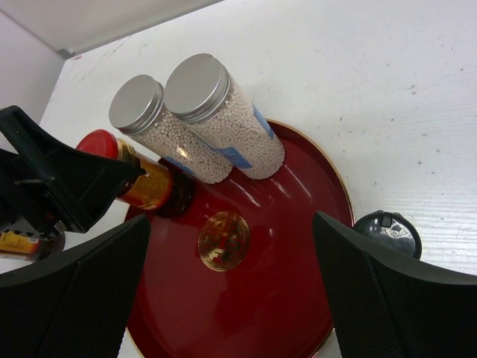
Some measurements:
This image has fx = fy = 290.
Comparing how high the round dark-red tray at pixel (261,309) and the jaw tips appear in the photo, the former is lower.
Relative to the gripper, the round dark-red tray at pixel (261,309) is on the right.
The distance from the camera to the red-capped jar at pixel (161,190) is 33.6 cm.
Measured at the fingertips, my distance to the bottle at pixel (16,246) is 43.3 cm.
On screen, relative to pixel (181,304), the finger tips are higher.
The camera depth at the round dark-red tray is 29.9 cm.
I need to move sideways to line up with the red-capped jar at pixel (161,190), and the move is 8.4 cm to the left.
